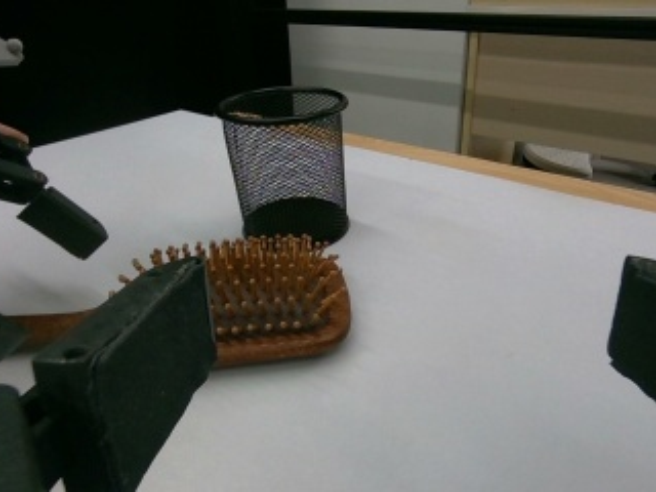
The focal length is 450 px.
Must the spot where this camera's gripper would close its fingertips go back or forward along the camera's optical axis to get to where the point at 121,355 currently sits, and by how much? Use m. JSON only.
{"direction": "back", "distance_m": 0.046}

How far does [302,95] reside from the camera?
0.338 meters

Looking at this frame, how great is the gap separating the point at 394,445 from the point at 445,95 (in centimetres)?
144.6

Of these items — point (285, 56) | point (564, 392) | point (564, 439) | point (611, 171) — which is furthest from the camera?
point (611, 171)

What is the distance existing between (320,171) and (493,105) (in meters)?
1.299

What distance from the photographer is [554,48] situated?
1.210m

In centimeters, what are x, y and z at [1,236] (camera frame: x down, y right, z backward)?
(-0.7, -25.3, -37.0)

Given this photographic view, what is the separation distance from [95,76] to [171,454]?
1.477m

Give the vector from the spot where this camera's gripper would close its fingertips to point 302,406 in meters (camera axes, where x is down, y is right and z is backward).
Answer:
(0.067, -0.031, -0.094)

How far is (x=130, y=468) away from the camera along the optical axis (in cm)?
6.5

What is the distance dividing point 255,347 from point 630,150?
138.3 centimetres

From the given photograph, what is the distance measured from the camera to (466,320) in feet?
0.807

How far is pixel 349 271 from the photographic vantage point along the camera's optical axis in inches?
11.74

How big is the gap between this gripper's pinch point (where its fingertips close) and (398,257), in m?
0.201

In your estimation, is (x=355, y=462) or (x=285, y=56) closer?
(x=355, y=462)

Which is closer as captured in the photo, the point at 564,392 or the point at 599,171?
the point at 564,392

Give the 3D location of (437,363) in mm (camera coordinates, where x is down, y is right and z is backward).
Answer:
(59, 55, -220)

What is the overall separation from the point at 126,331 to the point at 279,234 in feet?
0.822

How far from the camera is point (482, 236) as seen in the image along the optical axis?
32.6 cm

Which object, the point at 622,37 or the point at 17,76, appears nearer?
the point at 622,37

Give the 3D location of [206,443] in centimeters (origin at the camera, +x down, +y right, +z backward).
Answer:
(8.3, -5.1, -19.2)

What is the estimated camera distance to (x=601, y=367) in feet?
0.680

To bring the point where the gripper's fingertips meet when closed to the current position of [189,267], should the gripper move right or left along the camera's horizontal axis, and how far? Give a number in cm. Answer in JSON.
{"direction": "left", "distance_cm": 4.5}

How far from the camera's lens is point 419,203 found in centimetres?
38.1

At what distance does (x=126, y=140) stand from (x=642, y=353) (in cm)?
60.9

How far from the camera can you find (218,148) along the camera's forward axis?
1.768 feet

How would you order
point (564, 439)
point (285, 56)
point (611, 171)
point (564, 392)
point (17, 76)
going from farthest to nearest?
1. point (611, 171)
2. point (285, 56)
3. point (17, 76)
4. point (564, 392)
5. point (564, 439)
